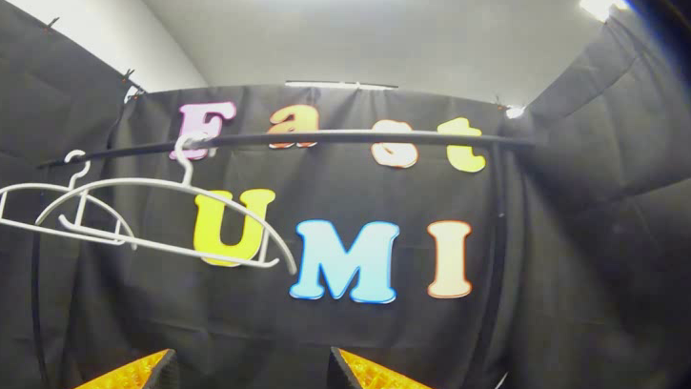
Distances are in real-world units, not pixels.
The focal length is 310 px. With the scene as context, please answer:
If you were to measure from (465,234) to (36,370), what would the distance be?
165.8 centimetres

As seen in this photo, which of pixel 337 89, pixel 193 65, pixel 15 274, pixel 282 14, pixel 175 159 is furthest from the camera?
pixel 193 65

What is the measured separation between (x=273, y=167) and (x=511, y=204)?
35.88 inches

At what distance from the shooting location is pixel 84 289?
0.777m

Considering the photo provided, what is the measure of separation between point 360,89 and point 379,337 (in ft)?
3.637

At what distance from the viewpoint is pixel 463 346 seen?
89.4cm

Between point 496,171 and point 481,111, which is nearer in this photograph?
point 496,171

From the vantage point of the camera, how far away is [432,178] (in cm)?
111.4

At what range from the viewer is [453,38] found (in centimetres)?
233.0

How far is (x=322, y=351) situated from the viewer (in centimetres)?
85.1

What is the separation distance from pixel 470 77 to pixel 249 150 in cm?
265.1

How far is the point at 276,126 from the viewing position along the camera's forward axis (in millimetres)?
1177

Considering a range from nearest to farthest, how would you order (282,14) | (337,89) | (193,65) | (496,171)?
(496,171) → (337,89) → (282,14) → (193,65)

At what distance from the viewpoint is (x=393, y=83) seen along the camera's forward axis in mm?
3026

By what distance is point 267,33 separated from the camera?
94.38 inches

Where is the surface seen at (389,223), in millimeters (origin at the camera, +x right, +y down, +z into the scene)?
(153, 109, 1039)

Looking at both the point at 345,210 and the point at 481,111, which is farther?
the point at 481,111

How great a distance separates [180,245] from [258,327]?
0.439 metres

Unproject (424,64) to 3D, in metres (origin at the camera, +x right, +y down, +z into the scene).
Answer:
(0.856, -1.426, 2.706)

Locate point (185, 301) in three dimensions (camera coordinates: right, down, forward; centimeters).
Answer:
(-51.9, 40.7, 85.2)

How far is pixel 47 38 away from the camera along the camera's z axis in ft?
2.094

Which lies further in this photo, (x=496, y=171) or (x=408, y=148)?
(x=408, y=148)

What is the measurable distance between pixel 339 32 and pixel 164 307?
2.682m
